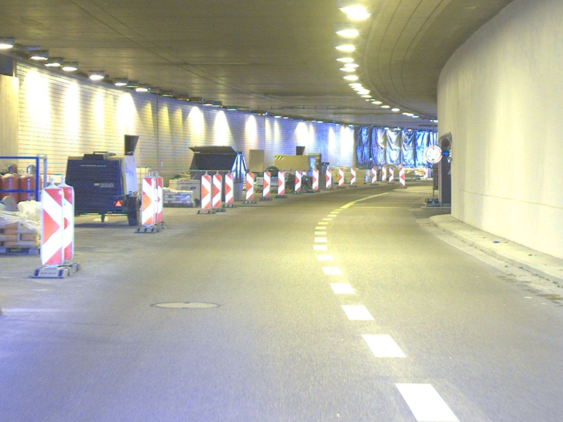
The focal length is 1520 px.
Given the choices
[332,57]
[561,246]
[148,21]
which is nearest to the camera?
[561,246]

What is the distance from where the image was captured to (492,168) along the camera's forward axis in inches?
1311

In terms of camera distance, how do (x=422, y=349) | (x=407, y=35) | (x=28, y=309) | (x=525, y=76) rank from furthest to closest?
(x=407, y=35) > (x=525, y=76) > (x=28, y=309) > (x=422, y=349)

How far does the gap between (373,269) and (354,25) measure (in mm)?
10636

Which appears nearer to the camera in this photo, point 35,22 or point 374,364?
point 374,364

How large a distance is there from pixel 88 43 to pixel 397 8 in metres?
13.0

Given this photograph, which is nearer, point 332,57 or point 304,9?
point 304,9

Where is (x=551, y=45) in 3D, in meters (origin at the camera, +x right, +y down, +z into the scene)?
(4.33, -2.65, 24.59)

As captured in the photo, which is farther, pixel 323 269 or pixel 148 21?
pixel 148 21

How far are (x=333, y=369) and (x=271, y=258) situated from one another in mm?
12761

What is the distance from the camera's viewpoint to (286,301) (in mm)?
16825

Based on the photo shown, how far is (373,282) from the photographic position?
19.6 m

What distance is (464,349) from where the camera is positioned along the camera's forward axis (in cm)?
1271

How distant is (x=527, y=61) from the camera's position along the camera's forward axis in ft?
89.8

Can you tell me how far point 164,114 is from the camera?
6241cm

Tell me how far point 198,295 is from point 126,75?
3581 cm

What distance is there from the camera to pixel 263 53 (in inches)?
1640

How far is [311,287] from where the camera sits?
61.8 feet

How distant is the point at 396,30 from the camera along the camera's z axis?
33317 millimetres

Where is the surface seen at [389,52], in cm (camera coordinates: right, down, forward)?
(284, -414, 4009)

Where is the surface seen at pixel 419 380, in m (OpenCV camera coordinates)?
(0.98, 1.19, 10.87)

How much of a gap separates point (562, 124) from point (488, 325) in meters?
9.56

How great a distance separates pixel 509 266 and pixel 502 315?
24.0ft
